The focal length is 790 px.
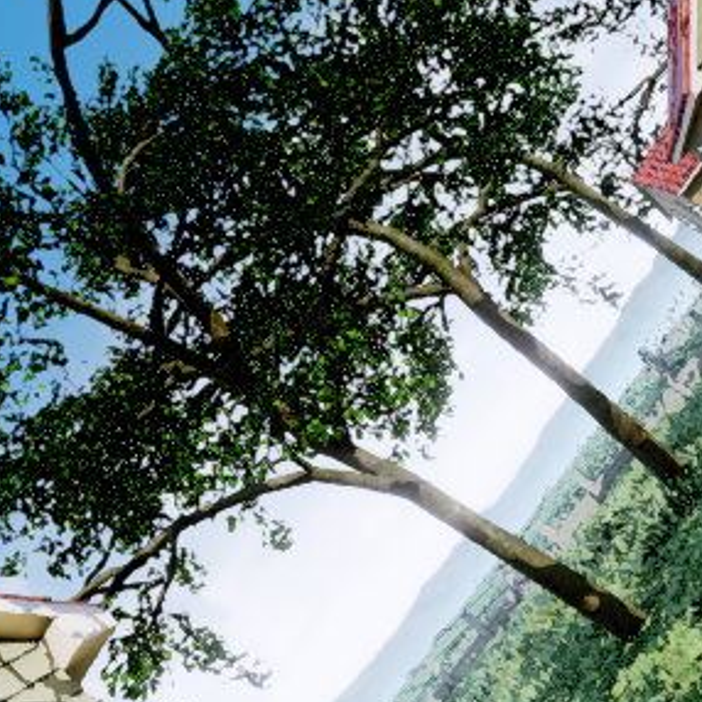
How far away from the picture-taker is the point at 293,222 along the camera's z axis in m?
18.1

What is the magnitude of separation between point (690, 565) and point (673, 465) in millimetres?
7969

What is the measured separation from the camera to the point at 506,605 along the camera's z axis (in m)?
39.7

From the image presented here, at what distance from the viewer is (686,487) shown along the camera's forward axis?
825 inches

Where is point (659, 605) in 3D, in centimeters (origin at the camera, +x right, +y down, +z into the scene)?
(662, 547, 1603)

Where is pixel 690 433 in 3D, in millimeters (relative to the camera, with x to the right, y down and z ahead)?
(11611, 2875, 25806)

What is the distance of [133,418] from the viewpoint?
67.6ft

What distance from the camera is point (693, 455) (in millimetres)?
24965

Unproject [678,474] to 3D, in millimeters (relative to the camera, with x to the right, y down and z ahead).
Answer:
(10195, 3905, 23442)

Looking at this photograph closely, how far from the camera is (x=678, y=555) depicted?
17996 millimetres

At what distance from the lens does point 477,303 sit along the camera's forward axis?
2564 centimetres

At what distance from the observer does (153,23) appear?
2457cm

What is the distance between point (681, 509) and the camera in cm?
2055

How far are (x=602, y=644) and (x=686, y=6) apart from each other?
15619 millimetres
